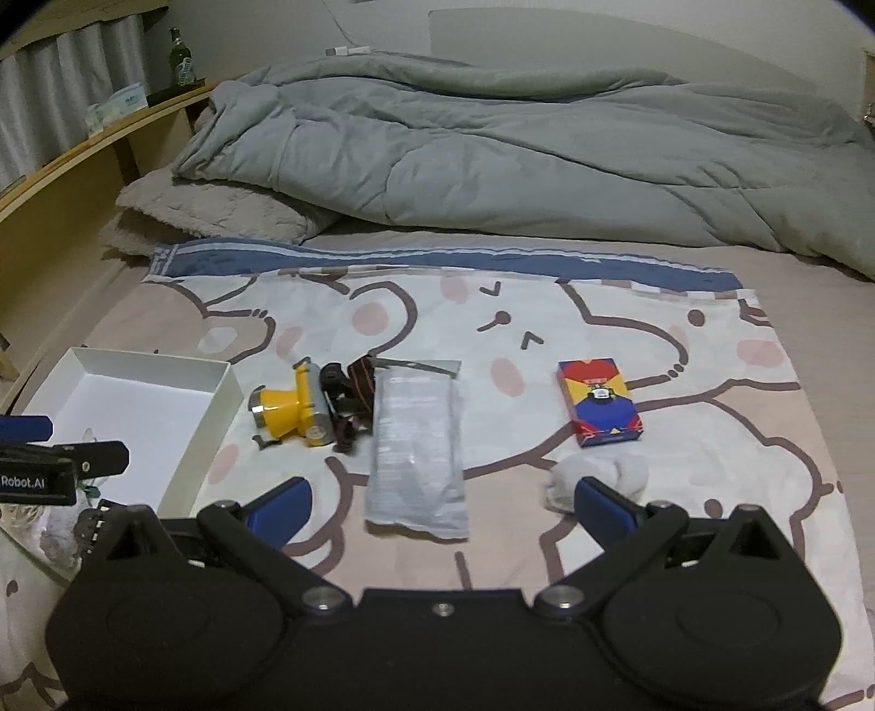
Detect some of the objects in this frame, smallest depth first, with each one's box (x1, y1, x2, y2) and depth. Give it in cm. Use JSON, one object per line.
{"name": "white cloth", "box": [547, 445, 649, 513], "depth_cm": 27.5}
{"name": "clear plastic package", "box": [365, 367, 469, 539], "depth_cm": 29.8}
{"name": "yellow headlamp", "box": [248, 360, 335, 446], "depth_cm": 33.8}
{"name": "white box", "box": [24, 348, 243, 517], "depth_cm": 38.8}
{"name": "gray comforter", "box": [174, 54, 875, 277], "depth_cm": 54.4}
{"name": "beige fluffy pillow", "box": [102, 168, 340, 255], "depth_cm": 54.6}

